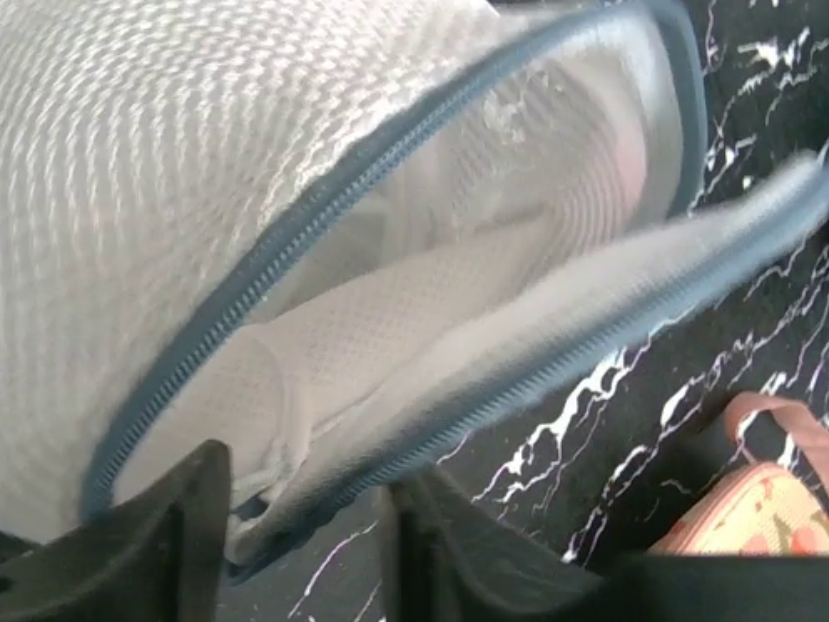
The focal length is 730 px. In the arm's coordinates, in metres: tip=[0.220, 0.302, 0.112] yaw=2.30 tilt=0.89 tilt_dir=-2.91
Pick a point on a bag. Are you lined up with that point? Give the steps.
Bag: at (761, 517)
Spot straight below the gripper: (161, 393)
Gap right in the picture ≈ 0.275 m
Gap up in the picture ≈ -0.078 m
Picture right, in the arm's axes = (cos(yaw), sin(yaw)) = (cos(2.30), sin(2.30)) = (-0.666, 0.746)
Picture up, in the arm's axes = (-sin(yaw), cos(yaw)) = (-0.746, -0.666)
Move = gap right × picture right + gap up × picture up = 0.275 × (-0.666, 0.746) + (-0.078) × (-0.746, -0.666) = (-0.125, 0.257) m
Goal = tip + move = (0.220, 0.302) + (-0.125, 0.257) = (0.095, 0.559) m
Length of the move = √((-0.125)² + 0.257²) = 0.286 m
Lined up (within 0.02 m)? 0.286 ≥ 0.02, so no
